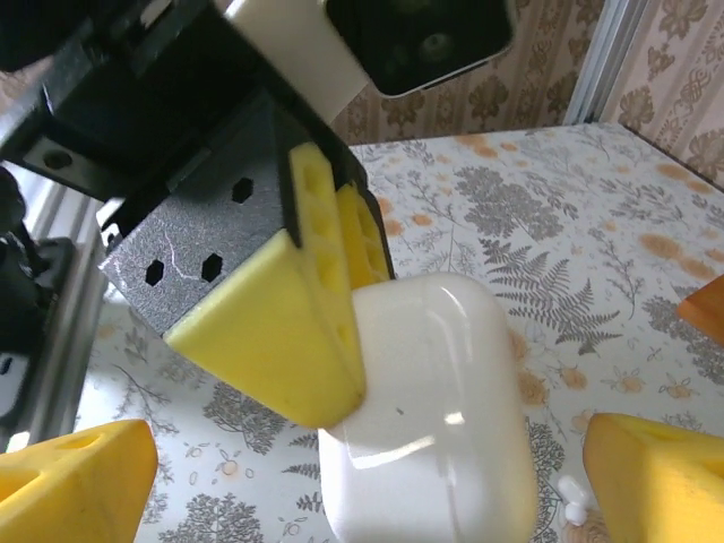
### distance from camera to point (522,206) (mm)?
509 millimeters

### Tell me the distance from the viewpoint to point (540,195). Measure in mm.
526 millimeters

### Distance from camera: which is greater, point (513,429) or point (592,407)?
point (592,407)

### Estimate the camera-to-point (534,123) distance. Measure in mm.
753 millimeters

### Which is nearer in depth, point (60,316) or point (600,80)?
point (60,316)

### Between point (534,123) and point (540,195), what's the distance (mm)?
290 millimeters

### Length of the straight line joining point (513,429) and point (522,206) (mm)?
466 millimeters

